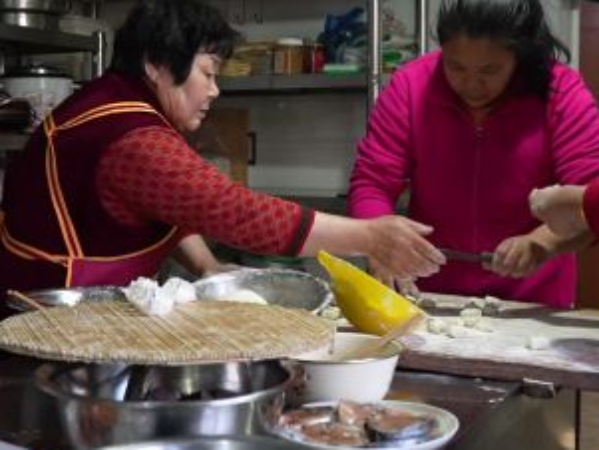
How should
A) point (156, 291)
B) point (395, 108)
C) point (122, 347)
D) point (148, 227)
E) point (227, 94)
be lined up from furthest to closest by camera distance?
1. point (227, 94)
2. point (395, 108)
3. point (148, 227)
4. point (156, 291)
5. point (122, 347)

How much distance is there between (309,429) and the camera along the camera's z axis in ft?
4.42

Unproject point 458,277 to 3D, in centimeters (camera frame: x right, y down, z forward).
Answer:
(40, 13, 251)

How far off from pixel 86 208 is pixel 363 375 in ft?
2.76

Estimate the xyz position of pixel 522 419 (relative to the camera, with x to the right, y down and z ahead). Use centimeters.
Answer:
(37, 32, 168)

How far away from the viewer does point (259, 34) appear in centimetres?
422

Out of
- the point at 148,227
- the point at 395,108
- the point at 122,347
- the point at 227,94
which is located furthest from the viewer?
the point at 227,94

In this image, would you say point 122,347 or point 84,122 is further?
point 84,122

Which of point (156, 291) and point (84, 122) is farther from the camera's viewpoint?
point (84, 122)

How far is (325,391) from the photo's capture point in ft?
4.90

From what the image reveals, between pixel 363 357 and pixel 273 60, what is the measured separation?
236 centimetres

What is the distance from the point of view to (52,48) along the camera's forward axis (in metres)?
4.03

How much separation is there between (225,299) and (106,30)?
9.39ft

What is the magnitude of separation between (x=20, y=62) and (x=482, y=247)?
97.4 inches

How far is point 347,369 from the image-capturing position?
4.81ft

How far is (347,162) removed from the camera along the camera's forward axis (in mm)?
4090

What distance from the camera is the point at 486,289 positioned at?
249cm

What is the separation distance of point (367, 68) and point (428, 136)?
1037 millimetres

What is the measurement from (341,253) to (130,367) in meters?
0.81

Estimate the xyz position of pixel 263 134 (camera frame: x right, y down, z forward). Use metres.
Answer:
(-0.16, -0.39, 4.26)

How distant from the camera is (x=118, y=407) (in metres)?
1.16

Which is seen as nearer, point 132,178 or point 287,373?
point 287,373

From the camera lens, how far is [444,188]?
2557mm
